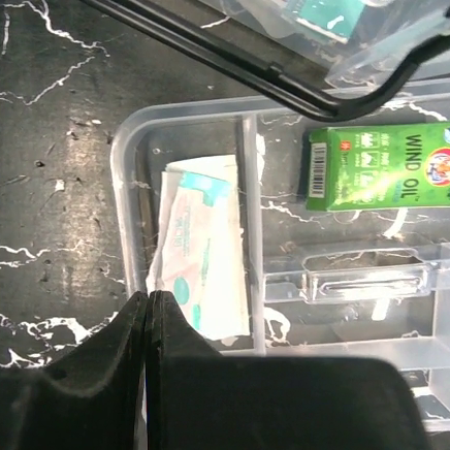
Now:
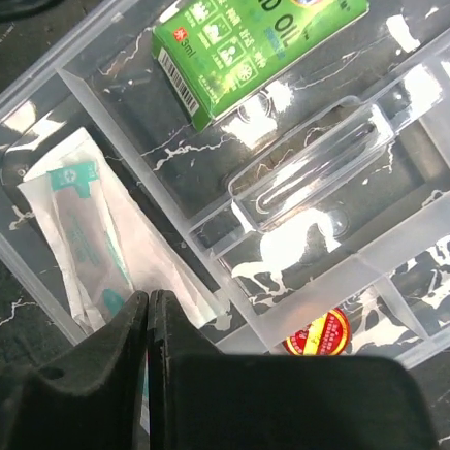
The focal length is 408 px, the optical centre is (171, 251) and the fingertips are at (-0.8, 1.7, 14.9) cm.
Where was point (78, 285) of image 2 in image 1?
[163, 262]
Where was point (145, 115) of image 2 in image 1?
[273, 169]
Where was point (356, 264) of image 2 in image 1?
[341, 351]
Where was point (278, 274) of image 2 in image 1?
[287, 328]
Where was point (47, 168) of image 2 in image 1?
[191, 169]
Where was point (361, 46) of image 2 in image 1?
[434, 216]
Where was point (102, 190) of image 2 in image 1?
[224, 208]
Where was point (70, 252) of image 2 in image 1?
[171, 235]
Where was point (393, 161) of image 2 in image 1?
[404, 299]
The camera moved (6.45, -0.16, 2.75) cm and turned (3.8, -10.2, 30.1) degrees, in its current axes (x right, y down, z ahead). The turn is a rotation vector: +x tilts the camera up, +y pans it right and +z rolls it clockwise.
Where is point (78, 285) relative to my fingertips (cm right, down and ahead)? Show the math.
Match in image 1: (163, 262)
Lens distortion: small
Corrected for the turn = (163, 262) rotated by (-3.8, 10.2, -30.1) degrees = (247, 272)
Disparity in x = 247 − 78 = 169 px
Pixels from centre = 247 − 171 = 76 px
Depth = (focal length × move right − pixels from centre × move ahead) / disparity = (408 × 6.45 − 76 × 2.75) / 169 = (2631.6 − 209) / 169 = 2422.6 / 169 = 14.3 cm
Right of the camera = (x − centre x) × depth / focal length = (78 − 171) × 14.3 / 408 = -3.3 cm
Down from the camera = (y − centre y) × depth / focal length = (285 − 251) × 14.3 / 408 = 1.2 cm
Offset = (right, down, depth) − fingertips = (-3.3, 1.2, 14.3) − (-0.8, 1.7, 14.9) = (-2.5, -0.5, -0.6) cm
Is that point where the fingertips would close? maybe
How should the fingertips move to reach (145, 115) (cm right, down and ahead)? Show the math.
Match in image 1: (273, 169)
Lens distortion: small
Corrected for the turn = (273, 169) rotated by (-3.8, 10.2, -30.1) degrees = (297, 132)
Disparity in x = 297 − 145 = 152 px
Pixels from centre = 297 − 171 = 126 px
Depth = (focal length × move right − pixels from centre × move ahead) / disparity = (408 × 6.45 − 126 × 2.75) / 152 = (2631.6 − 346.5) / 152 = 2285.1 / 152 = 15.0 cm
Right of the camera = (x − centre x) × depth / focal length = (145 − 171) × 15.0 / 408 = -1.0 cm
Down from the camera = (y − centre y) × depth / focal length = (115 − 251) × 15.0 / 408 = -5.0 cm
Offset = (right, down, depth) − fingertips = (-1.0, -5.0, 15.0) − (-0.8, 1.7, 14.9) = (-0.2, -6.7, 0.1) cm
Is that point where the fingertips would close? no
